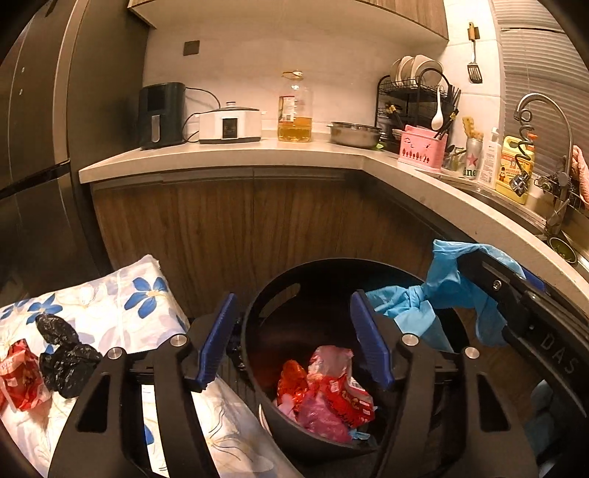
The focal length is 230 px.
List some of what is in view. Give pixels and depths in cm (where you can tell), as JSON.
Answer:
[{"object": "black round bin", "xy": [254, 331]}, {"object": "black bag", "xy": [64, 353]}, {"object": "floral cloth", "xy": [122, 305], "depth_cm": 27.1}, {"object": "air fryer", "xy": [162, 114], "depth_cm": 74.0}, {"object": "red wrapper", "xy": [18, 375]}]

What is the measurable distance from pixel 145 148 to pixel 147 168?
1.224 feet

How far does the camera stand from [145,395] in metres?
0.161

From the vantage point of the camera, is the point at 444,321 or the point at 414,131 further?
the point at 414,131

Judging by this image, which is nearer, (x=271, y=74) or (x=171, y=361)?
(x=171, y=361)

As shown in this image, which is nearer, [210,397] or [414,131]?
[210,397]

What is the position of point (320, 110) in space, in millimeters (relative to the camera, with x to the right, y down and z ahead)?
(145, -695, 1069)

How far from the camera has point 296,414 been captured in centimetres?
27.8

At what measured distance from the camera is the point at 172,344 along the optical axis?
0.071 metres

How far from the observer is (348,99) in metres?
1.057

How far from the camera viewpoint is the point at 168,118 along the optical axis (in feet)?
2.514

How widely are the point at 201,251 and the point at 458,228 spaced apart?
0.746m

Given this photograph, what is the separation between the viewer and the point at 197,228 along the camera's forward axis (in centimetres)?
70.4

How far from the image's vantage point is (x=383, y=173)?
549mm

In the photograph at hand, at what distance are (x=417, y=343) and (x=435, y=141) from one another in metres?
0.703

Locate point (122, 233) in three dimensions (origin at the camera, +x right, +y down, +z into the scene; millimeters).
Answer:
(-618, -25, 657)

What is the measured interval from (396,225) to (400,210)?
4.3cm

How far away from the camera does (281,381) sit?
332mm
